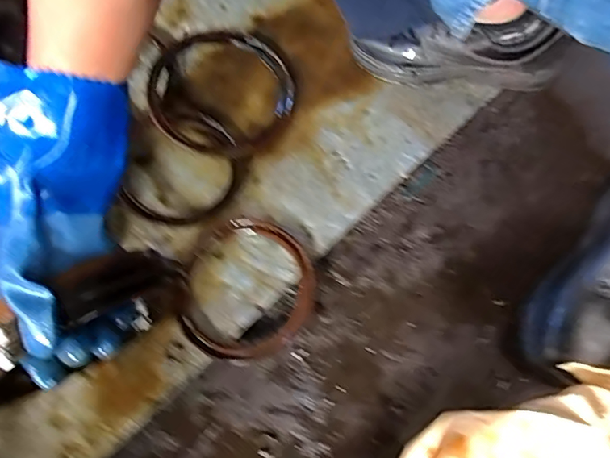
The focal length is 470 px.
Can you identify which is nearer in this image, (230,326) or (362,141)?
(230,326)

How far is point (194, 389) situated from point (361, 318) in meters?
0.205

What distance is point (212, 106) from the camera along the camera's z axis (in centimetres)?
62.9

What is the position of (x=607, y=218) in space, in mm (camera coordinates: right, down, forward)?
(336, -11, 523)

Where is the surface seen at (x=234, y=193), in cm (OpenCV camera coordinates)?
(-8.8, -4.5, 59.0)

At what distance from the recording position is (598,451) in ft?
1.210

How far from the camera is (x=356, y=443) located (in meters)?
0.514

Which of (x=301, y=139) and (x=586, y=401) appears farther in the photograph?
(x=301, y=139)

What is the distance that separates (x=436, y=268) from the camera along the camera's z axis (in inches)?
21.84

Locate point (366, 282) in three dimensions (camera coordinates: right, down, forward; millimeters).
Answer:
(73, 63, 557)

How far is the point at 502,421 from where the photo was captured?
1.226 ft

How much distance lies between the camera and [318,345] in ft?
1.770

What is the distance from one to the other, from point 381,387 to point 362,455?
7.4 cm

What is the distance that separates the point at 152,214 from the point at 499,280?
409 mm

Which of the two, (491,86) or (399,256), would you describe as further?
(491,86)

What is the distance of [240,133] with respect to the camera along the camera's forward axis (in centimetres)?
60.5

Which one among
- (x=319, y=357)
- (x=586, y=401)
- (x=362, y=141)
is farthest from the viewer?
(x=362, y=141)

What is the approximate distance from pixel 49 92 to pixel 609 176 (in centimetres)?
61.0

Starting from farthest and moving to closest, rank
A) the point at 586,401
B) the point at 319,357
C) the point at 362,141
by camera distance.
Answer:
the point at 362,141, the point at 319,357, the point at 586,401

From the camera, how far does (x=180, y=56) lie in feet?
2.099

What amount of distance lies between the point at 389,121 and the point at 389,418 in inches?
14.29

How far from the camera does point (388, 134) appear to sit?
61.0 centimetres

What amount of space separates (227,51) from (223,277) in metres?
0.324
